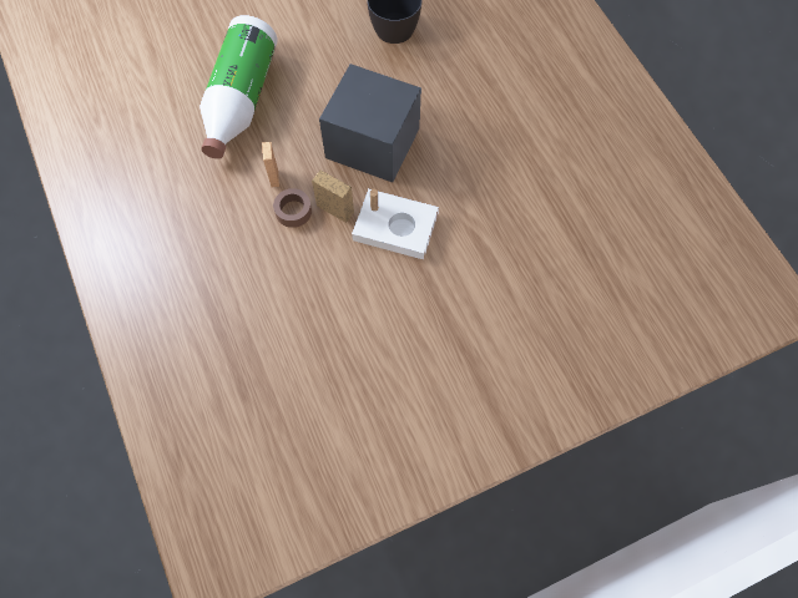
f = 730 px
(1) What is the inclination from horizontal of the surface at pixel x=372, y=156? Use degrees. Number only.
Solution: 90
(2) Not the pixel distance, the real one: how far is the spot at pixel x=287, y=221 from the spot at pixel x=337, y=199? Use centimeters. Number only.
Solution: 8
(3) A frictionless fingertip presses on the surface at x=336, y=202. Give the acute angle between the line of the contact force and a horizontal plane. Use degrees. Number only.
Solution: 1
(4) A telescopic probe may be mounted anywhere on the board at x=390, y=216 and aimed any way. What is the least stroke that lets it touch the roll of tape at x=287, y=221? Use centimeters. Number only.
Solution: 7
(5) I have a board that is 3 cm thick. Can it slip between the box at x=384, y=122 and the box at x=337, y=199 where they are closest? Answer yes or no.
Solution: yes
